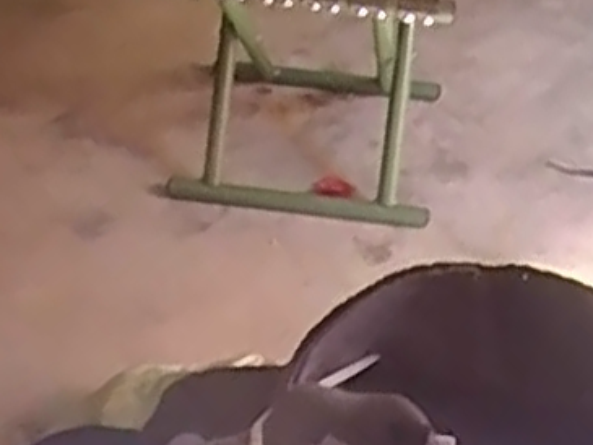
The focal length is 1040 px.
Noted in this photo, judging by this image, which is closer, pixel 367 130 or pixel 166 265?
pixel 166 265

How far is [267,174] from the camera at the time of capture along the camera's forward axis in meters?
1.376

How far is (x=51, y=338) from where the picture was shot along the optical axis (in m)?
1.212

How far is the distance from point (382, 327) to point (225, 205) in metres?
0.776

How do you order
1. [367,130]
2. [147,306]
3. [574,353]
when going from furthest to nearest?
[367,130], [147,306], [574,353]

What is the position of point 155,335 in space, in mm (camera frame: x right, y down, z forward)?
(-160, 128, 1207)

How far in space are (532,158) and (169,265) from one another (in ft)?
1.629

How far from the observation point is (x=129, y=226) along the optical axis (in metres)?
1.276

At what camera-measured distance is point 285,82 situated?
1491 mm

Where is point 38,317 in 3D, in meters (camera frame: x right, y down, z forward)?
(-0.298, 0.110, 1.239)

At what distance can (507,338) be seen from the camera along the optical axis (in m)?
0.532

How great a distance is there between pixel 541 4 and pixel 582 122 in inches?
12.25

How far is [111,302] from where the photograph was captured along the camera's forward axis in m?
1.236

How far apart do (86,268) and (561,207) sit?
58.8 cm

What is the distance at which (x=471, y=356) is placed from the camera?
1.767ft

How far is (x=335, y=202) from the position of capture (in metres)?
1.260

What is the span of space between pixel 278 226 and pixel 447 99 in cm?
36.6

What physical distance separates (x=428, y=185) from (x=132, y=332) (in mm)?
417

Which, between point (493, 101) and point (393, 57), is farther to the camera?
point (493, 101)

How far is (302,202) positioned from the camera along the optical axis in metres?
1.273

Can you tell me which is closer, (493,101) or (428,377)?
(428,377)

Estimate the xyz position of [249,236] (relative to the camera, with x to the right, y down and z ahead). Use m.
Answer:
(-0.057, 0.017, 1.270)

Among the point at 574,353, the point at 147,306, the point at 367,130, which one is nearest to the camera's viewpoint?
the point at 574,353
